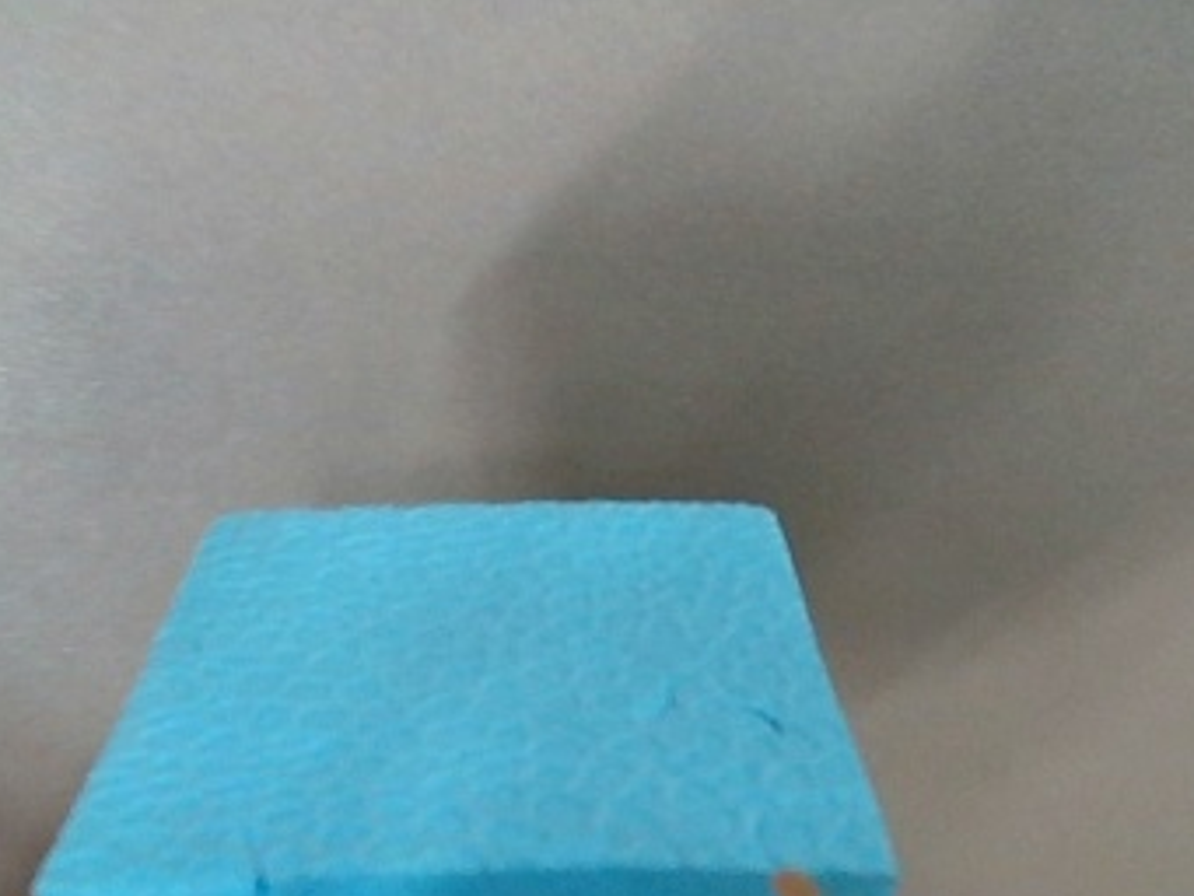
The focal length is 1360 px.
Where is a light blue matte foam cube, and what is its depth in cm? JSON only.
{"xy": [467, 880], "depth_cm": 9.2}
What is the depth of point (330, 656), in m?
0.116
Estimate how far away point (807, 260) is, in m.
0.174
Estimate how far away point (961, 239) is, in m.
0.173
